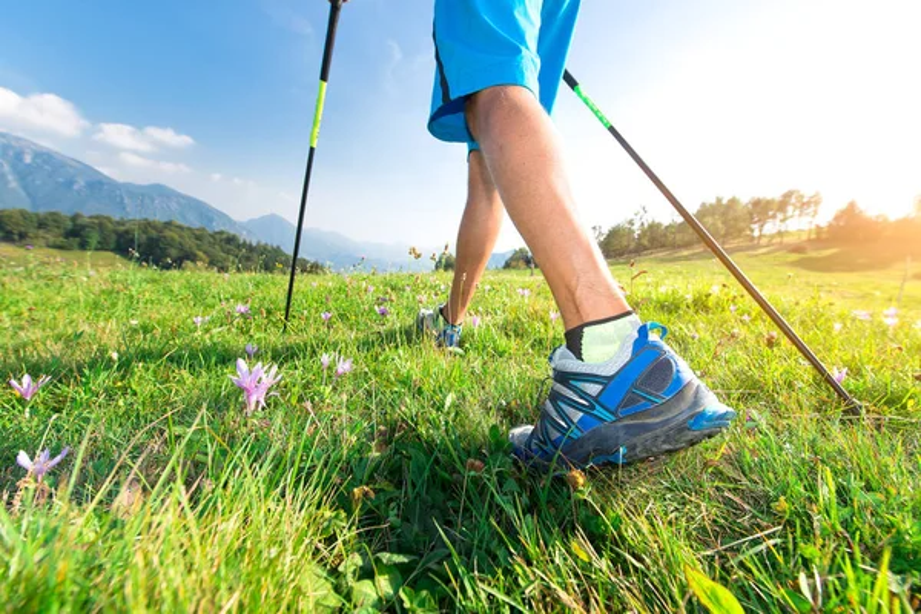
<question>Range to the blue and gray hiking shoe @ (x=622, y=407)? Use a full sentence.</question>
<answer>The photo places the blue and gray hiking shoe @ (x=622, y=407) at a depth of 67.7 cm.</answer>
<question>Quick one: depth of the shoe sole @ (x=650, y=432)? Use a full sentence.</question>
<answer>The camera depth at the shoe sole @ (x=650, y=432) is 65.2 cm.</answer>
